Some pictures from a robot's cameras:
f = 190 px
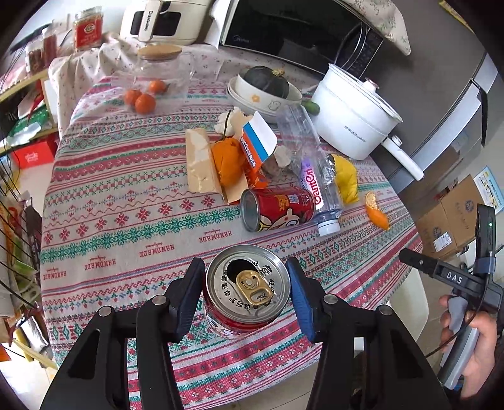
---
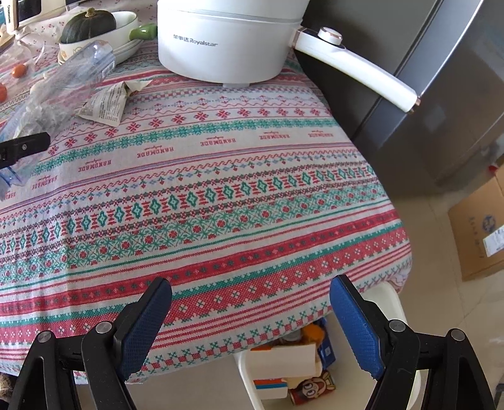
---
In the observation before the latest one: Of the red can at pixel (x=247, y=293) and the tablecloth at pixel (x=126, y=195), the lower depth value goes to the red can.
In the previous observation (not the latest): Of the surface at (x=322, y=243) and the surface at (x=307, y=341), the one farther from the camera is the surface at (x=322, y=243).
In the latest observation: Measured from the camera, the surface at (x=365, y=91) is 0.359m away.
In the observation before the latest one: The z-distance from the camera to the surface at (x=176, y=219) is 0.221m.
